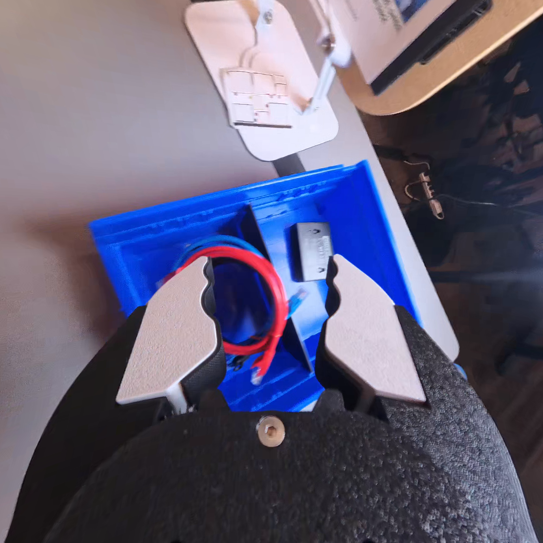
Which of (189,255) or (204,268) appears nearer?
(204,268)

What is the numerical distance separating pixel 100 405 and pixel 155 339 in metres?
0.021

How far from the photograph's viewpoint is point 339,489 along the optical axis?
42 millimetres

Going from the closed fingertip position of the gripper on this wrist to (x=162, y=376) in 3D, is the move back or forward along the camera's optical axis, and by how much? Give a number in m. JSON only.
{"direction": "back", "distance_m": 0.080}

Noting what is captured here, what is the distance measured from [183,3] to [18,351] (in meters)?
0.465

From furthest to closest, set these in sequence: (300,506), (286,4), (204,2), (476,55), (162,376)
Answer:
(286,4)
(204,2)
(476,55)
(162,376)
(300,506)

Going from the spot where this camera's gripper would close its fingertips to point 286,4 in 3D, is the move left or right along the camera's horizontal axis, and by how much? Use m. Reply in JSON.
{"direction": "right", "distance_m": 0.024}

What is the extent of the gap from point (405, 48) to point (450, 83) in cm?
213.2

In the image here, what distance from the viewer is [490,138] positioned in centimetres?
165.7

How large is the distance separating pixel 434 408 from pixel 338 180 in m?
0.279

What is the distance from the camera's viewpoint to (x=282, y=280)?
0.326 meters

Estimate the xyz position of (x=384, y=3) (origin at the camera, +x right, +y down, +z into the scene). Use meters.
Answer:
(0.081, -0.191, 0.162)

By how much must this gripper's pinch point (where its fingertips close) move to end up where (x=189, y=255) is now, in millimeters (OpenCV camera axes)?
(-91, -9, 107)

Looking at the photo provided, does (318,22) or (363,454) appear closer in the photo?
(363,454)

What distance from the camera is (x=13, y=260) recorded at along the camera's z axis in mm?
230

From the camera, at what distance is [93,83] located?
26.4 centimetres

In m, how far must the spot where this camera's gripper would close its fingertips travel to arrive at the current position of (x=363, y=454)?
0.110

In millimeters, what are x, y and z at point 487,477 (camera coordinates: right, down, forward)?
(44, 42, 46)

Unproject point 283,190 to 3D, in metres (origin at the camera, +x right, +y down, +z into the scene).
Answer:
(0.013, -0.088, 0.248)

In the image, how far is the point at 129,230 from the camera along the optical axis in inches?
7.88

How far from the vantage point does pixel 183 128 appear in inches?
11.61

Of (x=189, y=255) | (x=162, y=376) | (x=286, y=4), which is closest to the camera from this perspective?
(x=162, y=376)

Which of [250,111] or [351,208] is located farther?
[250,111]

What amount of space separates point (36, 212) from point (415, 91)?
373mm

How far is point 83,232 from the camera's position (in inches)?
9.90

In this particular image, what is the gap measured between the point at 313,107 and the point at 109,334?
396mm

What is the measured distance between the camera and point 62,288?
0.242m
